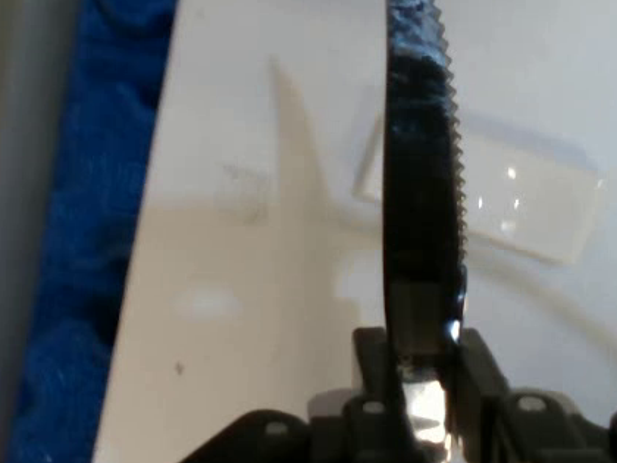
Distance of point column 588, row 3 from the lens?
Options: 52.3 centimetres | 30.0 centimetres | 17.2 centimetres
30.0 centimetres
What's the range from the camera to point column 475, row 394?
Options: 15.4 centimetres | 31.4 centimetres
15.4 centimetres
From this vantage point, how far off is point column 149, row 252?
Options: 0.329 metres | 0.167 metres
0.329 metres
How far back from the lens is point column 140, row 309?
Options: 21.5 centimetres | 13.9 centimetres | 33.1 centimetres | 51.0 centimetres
33.1 centimetres
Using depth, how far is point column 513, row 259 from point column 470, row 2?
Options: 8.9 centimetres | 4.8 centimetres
8.9 centimetres
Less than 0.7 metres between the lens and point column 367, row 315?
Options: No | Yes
Yes
